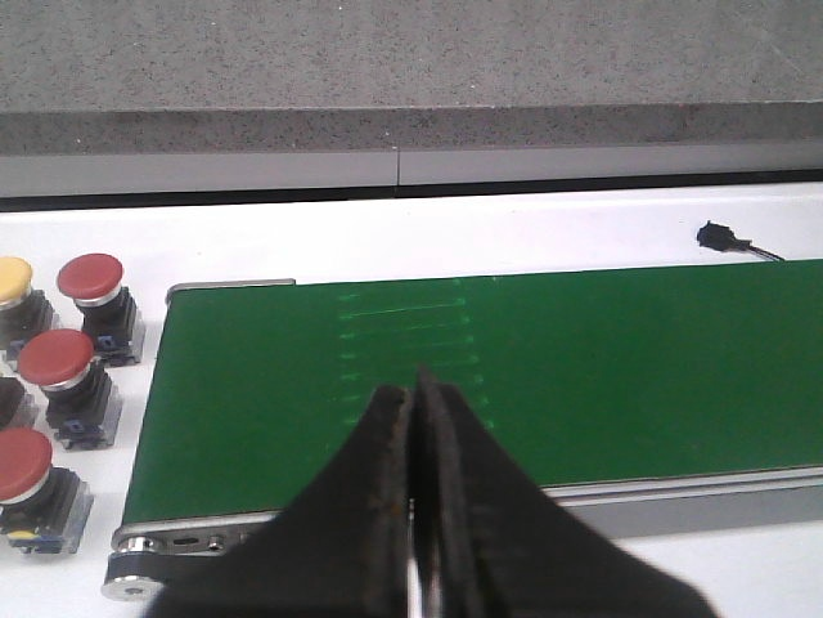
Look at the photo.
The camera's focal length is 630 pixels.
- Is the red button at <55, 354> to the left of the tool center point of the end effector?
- Yes
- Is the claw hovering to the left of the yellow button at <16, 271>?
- No
